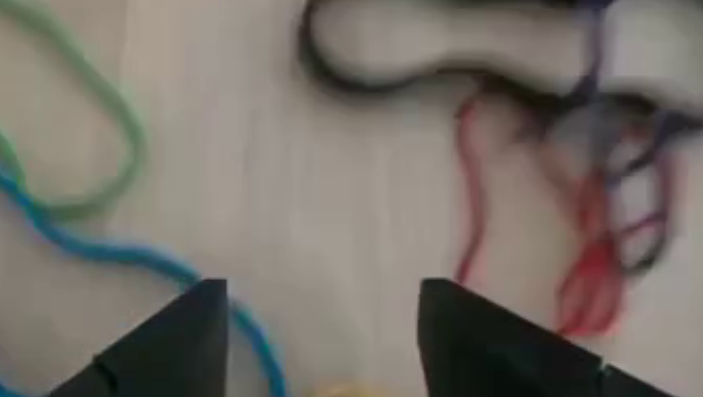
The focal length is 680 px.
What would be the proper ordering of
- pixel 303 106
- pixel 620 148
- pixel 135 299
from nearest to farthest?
1. pixel 135 299
2. pixel 303 106
3. pixel 620 148

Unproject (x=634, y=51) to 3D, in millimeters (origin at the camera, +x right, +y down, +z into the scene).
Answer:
(84, -44, 217)

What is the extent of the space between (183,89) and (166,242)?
0.04 metres

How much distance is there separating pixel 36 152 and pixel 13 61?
0.03m

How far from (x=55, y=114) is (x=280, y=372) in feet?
0.28

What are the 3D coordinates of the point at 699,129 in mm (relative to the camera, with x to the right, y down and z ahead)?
(101, -20, 215)

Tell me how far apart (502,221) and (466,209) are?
11mm

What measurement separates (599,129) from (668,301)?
0.169 ft

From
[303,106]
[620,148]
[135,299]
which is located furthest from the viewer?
[620,148]

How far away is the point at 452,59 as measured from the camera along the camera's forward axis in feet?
0.66

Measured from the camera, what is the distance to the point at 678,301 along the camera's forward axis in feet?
0.67

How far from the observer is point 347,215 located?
18.2 centimetres

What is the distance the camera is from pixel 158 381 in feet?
0.23

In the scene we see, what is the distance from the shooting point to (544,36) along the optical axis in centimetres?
20.9

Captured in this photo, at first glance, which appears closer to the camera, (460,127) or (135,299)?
(135,299)

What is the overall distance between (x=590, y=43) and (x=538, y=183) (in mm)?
47

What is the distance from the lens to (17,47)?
166 mm

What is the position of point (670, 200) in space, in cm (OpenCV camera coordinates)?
(9.0, 0.0, 21.0)

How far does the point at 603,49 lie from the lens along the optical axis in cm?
21.4

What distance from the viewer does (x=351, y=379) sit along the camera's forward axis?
173 millimetres

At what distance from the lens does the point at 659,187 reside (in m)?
0.21

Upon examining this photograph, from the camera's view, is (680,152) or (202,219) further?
(680,152)

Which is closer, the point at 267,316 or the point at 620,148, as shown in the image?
the point at 267,316
